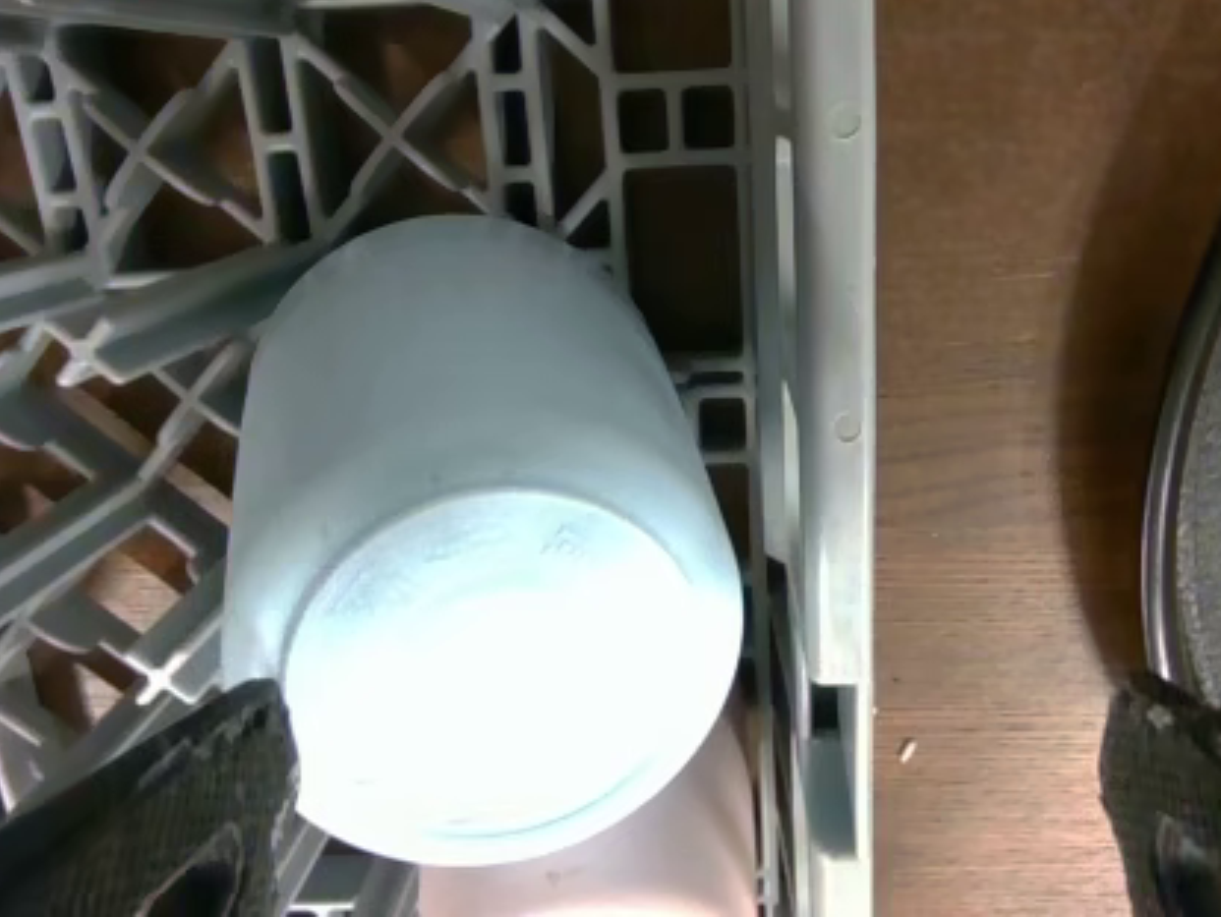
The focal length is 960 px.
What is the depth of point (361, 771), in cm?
11.6
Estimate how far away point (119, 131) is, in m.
0.193
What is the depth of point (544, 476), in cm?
11.7
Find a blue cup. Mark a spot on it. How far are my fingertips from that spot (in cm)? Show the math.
Where the fingertips would meet: at (698, 727), depth ≈ 9.5 cm
Blue cup: at (485, 564), depth ≈ 11.5 cm
Forward = object depth − fingertip depth = 11.5 − 9.5 = 2.0 cm
Right of the fingertips ≈ -2.6 cm
Down from the fingertips ≈ -1.2 cm
Distance = √(forward² + right² + down²) = √(2.0² + (-2.6)² + (-1.2)²) = 3.5 cm
